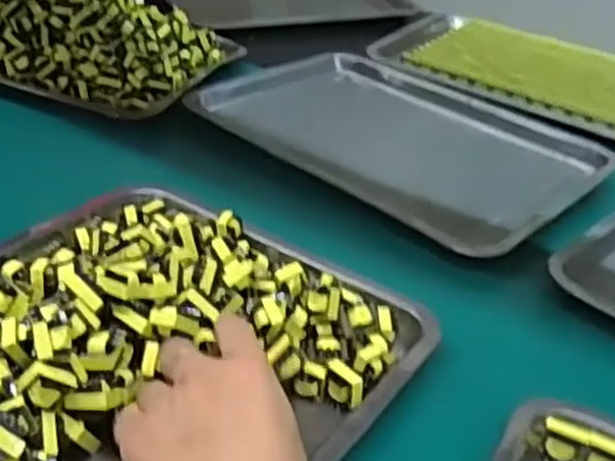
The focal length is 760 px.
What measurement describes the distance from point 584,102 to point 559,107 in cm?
5.2

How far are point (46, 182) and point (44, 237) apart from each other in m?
0.165

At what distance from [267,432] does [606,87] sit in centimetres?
80.9

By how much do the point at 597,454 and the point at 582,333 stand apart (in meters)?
0.161

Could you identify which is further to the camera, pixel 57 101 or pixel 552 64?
pixel 552 64

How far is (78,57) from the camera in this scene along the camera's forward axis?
82.6 centimetres

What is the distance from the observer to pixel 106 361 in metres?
0.430

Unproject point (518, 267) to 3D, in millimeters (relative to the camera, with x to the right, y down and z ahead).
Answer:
(177, 31, 645)

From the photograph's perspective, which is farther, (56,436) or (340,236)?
(340,236)

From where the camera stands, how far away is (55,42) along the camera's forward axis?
83.6 cm

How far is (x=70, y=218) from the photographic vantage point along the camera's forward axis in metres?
0.601

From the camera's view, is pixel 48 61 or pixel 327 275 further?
pixel 48 61

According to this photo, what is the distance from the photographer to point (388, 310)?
1.753 feet

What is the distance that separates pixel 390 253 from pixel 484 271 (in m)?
0.081

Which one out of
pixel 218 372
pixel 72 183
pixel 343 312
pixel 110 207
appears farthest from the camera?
pixel 72 183

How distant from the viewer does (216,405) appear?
14.07 inches

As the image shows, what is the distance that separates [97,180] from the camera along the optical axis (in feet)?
2.422

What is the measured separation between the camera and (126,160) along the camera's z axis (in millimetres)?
757

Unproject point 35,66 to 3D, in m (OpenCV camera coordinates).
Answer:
(-0.295, -0.177, 0.819)

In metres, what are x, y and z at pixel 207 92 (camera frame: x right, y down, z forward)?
(-0.110, -0.152, 0.837)

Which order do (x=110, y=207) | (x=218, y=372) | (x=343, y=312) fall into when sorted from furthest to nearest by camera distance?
1. (x=110, y=207)
2. (x=343, y=312)
3. (x=218, y=372)

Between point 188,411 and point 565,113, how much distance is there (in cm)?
69.2

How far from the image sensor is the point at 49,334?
15.56 inches
